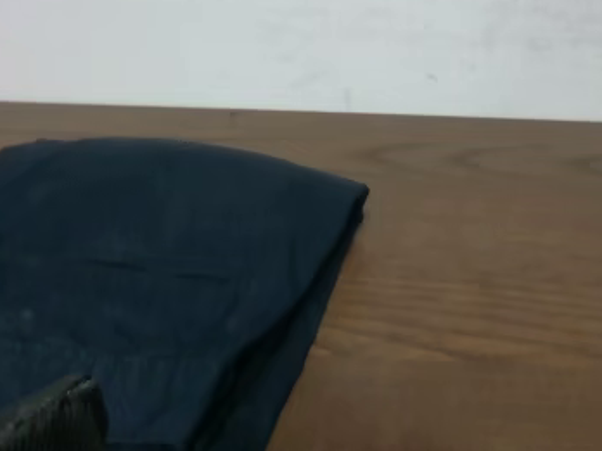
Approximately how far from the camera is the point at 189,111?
2.033 ft

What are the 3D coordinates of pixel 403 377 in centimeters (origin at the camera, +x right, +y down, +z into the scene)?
(5.7, 8.3, 30.5)

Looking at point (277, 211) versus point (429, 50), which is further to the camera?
point (429, 50)

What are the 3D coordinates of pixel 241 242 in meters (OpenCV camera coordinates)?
(-0.034, 0.010, 0.343)

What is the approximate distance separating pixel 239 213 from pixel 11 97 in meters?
0.429

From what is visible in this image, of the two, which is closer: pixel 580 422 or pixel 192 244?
pixel 580 422

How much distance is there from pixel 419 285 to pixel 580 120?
33.4cm

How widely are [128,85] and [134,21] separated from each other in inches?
2.80

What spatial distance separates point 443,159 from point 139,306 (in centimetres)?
31.1

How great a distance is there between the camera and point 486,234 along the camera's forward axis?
0.408m

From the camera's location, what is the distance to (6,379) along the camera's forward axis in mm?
282

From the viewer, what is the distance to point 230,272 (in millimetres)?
326

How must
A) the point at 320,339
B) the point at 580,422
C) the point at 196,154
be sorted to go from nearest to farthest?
the point at 580,422
the point at 320,339
the point at 196,154

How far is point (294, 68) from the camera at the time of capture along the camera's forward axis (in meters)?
0.580

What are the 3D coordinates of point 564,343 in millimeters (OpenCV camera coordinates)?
(155, 69, 315)

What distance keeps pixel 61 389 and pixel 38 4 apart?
0.603 meters

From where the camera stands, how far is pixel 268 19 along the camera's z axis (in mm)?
556

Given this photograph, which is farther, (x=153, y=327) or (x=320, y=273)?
(x=320, y=273)

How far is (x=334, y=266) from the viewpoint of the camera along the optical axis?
0.383m

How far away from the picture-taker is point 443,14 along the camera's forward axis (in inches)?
20.63

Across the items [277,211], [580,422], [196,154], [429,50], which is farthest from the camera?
[429,50]

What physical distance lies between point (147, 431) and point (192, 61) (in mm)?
431

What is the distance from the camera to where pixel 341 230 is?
0.358 metres
